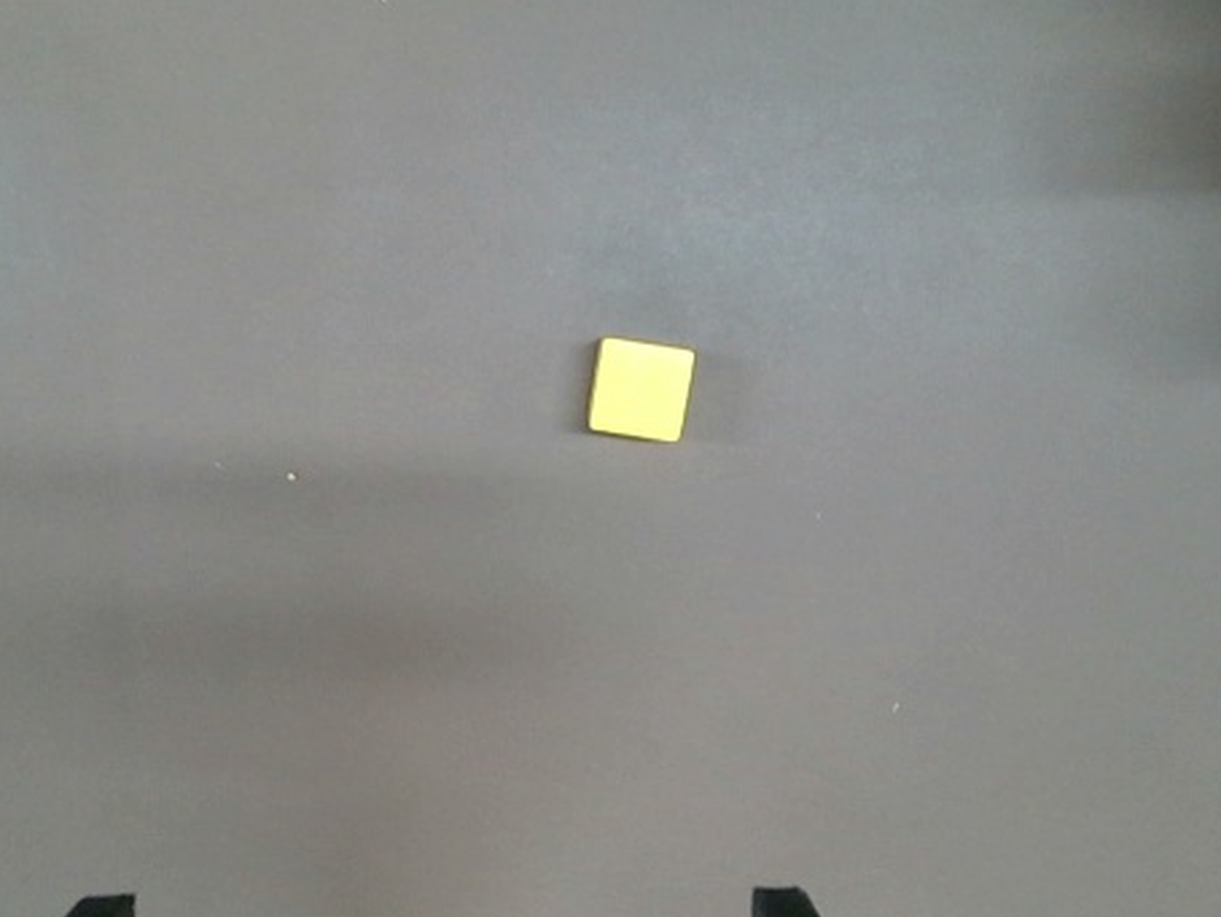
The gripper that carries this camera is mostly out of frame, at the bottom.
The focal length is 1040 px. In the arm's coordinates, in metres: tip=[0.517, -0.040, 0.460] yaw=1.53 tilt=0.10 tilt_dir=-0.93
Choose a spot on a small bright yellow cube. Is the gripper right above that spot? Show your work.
Small bright yellow cube: at (644, 380)
Going straight down, the gripper lands at: (550, 492)
Offset right in the image ≈ 0.052 m
Offset up in the image ≈ 0.067 m
Image right, in the arm's axes = (cos(yaw), sin(yaw)) = (cos(1.53), sin(1.53)) = (0.041, 0.999)
Image up, in the arm's axes = (-sin(yaw), cos(yaw)) = (-0.999, 0.041)
Move = offset right × image right + offset up × image up = 0.052 × (0.041, 0.999) + 0.067 × (-0.999, 0.041) = (-0.065, 0.055) m
Goal = tip + move = (0.517, -0.040) + (-0.065, 0.055) = (0.452, 0.015) m
Length of the move = √((-0.065)² + 0.055²) = 0.085 m
Lined up (within 0.02 m)? 0.085 ≥ 0.02, so no
